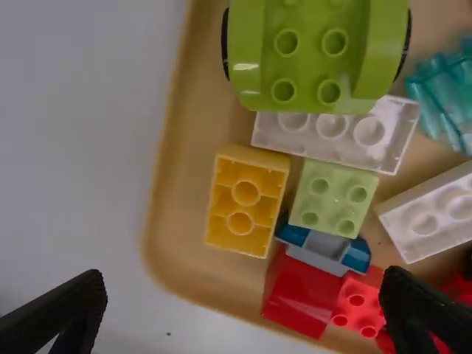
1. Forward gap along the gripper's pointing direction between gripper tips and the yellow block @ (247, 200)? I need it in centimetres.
5.1 cm.
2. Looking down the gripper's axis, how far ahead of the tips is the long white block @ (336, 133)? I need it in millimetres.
Roughly 56 mm.
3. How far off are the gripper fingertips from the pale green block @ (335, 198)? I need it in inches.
The fingertips are 2.6 in from the pale green block @ (335, 198).
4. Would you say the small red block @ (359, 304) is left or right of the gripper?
Right, judging by the image.
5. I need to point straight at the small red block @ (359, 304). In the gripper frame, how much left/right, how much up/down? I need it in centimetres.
To line the gripper up with the small red block @ (359, 304) in its own frame, it should move 6.3 cm right and 5.6 cm down.
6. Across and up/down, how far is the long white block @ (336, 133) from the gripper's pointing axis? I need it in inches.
The sideways and vertical offset from the gripper's axis to the long white block @ (336, 133) is 1.7 in right and 1.3 in up.
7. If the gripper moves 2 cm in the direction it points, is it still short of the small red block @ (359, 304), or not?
yes
